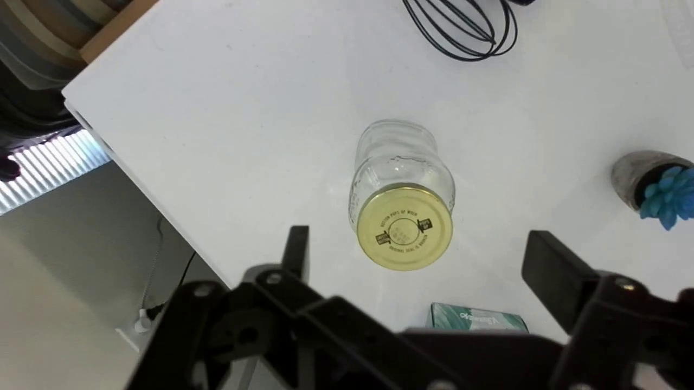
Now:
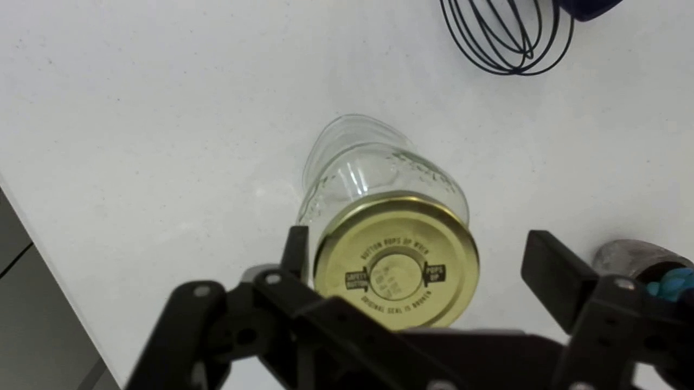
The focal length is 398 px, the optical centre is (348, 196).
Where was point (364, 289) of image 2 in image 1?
[388, 242]
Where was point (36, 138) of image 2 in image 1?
[186, 194]
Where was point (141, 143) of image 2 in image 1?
[247, 180]
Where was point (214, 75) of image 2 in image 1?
[280, 122]
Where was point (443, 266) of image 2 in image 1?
[428, 219]
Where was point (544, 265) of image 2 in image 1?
on the gripper
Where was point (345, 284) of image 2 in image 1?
[377, 242]
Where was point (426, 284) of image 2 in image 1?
[422, 231]
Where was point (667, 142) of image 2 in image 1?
[648, 63]
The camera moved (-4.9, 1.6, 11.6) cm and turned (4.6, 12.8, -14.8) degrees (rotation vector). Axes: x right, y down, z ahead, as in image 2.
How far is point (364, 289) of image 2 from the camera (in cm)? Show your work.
Same point in image 1: (388, 242)
Lens distortion: small
Without the rotation = (388, 242) rotated by (-4.6, -12.8, 14.8) degrees = (282, 272)
Parallax in x = 282 - 364 = -82 px
Pixels from centre = 282 - 348 = -66 px
Depth = (focal length * move right - pixels from centre * move ahead) / parallax = (398 * (-4.9) - (-66) * 11.6) / (-82) = (-1950.2 - (-765.6)) / (-82) = -1184.6 / (-82) = 14.4 cm
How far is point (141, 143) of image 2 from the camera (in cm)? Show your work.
Same point in image 1: (247, 180)
Lens distortion: small
Without the rotation = (247, 180) rotated by (-4.6, -12.8, 14.8) degrees = (150, 172)
Parallax in y = 172 - 143 = 29 px
Pixels from centre = 172 - 196 = -24 px
Depth = (focal length * move down - pixels from centre * move ahead) / parallax = (398 * 1.6 - (-24) * 11.6) / 29 = (636.8 - (-278.4)) / 29 = 915.2 / 29 = 31.6 cm
